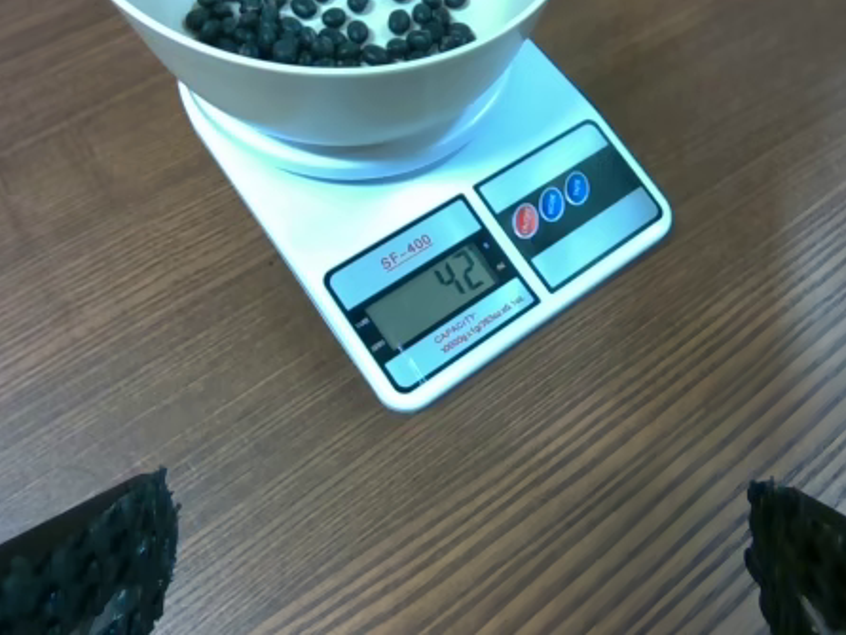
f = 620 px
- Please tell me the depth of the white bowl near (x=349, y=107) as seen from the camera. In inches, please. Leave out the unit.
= 7.4
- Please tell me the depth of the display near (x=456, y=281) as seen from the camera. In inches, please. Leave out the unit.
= 9.6
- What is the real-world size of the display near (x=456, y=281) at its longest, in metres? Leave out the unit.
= 0.050
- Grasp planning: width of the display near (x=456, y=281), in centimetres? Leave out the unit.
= 2.0
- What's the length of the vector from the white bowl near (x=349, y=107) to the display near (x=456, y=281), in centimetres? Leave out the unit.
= 8.3
